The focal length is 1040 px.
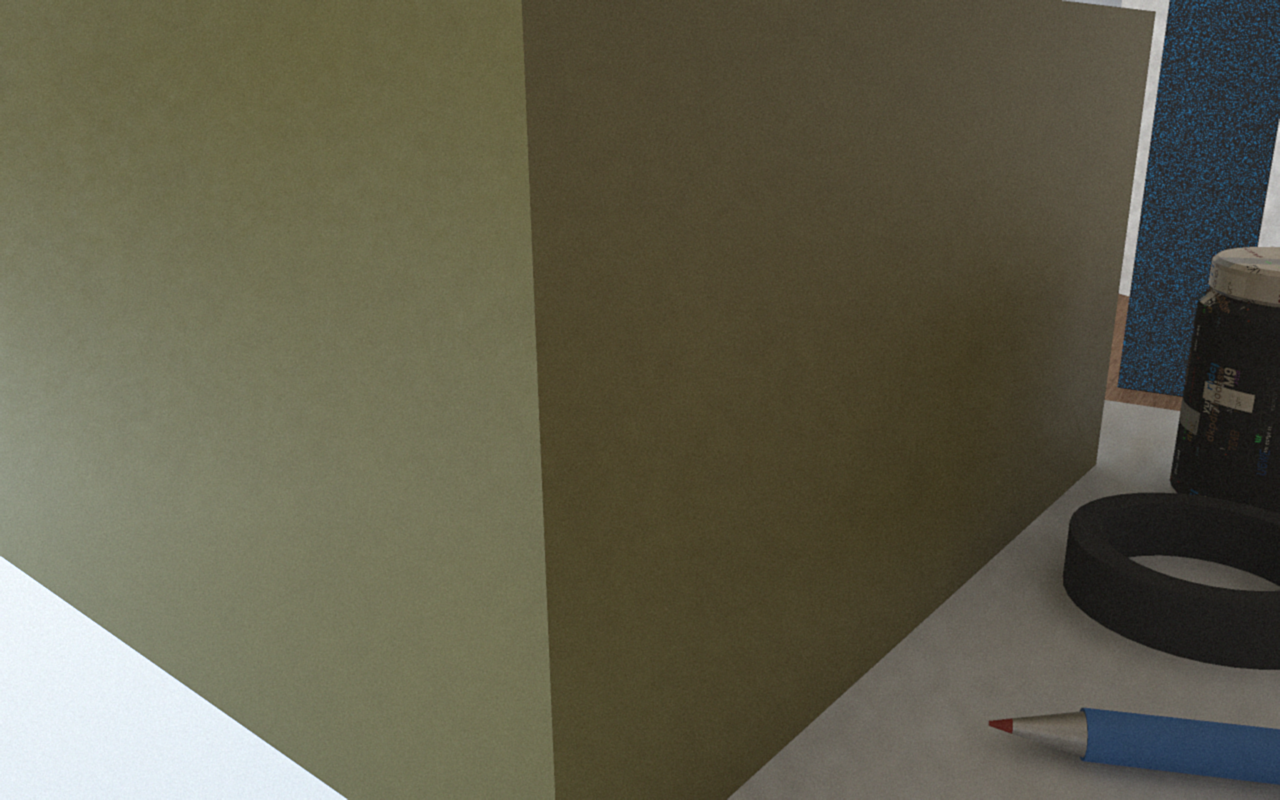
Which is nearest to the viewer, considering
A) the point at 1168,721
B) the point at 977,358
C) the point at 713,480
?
the point at 713,480

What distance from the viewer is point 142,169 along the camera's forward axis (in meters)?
0.284

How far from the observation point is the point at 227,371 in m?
0.281

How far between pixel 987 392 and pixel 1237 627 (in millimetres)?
115

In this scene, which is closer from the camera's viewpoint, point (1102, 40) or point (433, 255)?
point (433, 255)

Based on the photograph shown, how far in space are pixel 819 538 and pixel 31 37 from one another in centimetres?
27.7

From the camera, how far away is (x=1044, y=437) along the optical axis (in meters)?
0.462

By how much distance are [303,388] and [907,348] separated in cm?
18.5

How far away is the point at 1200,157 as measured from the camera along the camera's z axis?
2666 millimetres

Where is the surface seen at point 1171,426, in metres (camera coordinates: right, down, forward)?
(0.303, 0.015, 0.593)

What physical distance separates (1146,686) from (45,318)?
0.391 metres

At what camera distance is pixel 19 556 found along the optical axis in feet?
1.419

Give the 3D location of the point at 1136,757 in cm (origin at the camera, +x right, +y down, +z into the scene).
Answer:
(14.3, 10.3, 30.0)

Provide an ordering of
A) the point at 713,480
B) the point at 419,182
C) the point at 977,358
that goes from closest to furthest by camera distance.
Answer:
the point at 419,182 < the point at 713,480 < the point at 977,358

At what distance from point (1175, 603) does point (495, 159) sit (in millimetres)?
292

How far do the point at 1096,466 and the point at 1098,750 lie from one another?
0.264 meters

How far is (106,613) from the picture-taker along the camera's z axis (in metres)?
0.384

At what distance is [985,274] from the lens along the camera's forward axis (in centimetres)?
37.2

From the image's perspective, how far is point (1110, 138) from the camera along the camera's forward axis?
45.5cm

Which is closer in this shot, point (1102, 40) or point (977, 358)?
point (977, 358)

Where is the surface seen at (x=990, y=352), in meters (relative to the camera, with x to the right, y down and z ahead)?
(0.132, -0.018, 0.390)

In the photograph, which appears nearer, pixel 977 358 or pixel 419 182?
pixel 419 182

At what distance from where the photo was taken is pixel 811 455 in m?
0.296
